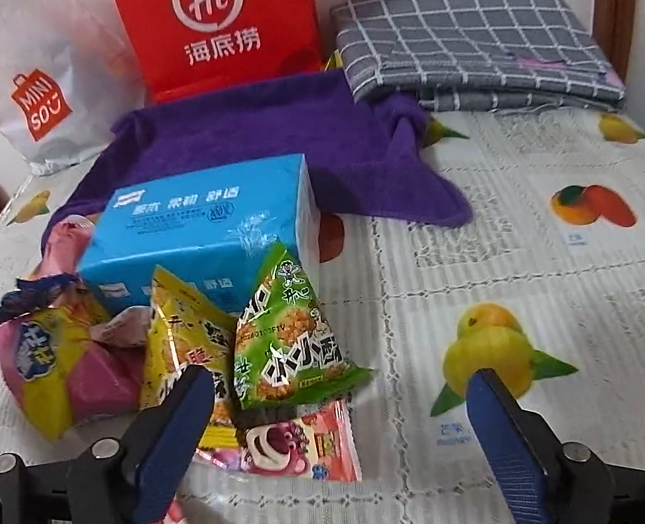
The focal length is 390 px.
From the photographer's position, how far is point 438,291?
0.757 ft

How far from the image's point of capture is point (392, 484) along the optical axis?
158 mm

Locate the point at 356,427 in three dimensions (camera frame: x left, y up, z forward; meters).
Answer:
(-0.017, -0.084, 0.181)

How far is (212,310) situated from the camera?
21.1 centimetres

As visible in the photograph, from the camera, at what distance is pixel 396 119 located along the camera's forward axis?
1.037 ft

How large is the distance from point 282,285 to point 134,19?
40.9cm

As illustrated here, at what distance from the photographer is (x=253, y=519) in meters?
0.156

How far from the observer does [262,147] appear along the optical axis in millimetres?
375

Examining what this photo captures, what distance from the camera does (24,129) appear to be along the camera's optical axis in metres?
0.413

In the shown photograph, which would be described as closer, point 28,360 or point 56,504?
point 56,504

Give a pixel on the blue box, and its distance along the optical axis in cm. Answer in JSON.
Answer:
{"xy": [201, 225], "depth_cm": 21.8}

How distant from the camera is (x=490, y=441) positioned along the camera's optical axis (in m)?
0.089

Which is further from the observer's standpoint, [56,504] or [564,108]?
[564,108]

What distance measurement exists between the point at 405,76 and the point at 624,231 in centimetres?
24.4

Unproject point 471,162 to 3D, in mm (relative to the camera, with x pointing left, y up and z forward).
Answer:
(-131, 88, 313)

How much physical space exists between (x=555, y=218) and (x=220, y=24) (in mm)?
404

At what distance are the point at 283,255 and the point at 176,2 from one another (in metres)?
0.371

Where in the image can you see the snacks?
(182, 362)

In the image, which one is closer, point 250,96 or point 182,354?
point 182,354
